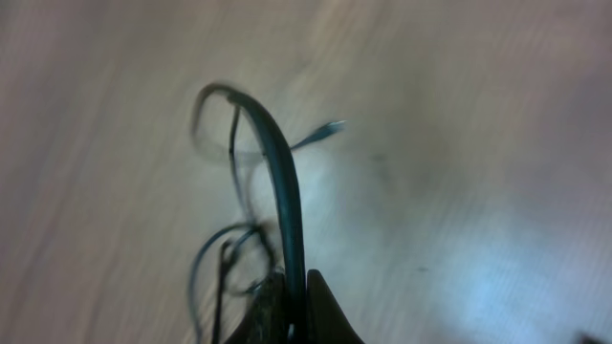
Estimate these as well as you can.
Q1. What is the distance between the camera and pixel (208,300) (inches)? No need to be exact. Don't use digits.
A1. fourteen inches

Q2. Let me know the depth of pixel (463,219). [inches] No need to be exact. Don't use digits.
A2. twelve inches

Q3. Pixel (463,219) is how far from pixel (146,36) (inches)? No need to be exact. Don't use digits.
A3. sixteen inches

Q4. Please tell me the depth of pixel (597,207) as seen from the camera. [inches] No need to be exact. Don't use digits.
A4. twelve inches

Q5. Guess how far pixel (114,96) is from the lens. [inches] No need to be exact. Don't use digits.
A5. fifteen inches

